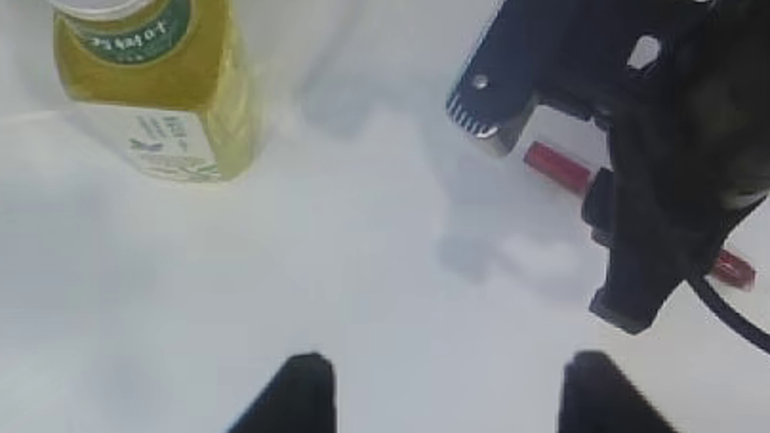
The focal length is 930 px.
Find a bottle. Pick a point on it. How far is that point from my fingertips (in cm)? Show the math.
Where the fingertips would meet: pixel (450, 417), depth ≈ 12.0 cm
Bottle: pixel (149, 58), depth ≈ 32.2 cm
Forward = object depth - fingertip depth = 32.2 - 12.0 = 20.2 cm
Right of the fingertips ≈ -9.9 cm
Down from the fingertips ≈ -7.0 cm
Total distance = √(forward² + right² + down²) = √(20.2² + (-9.9)² + (-7.0)²) = 23.6 cm
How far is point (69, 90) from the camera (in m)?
0.343
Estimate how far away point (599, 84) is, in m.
0.310
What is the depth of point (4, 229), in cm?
45.2
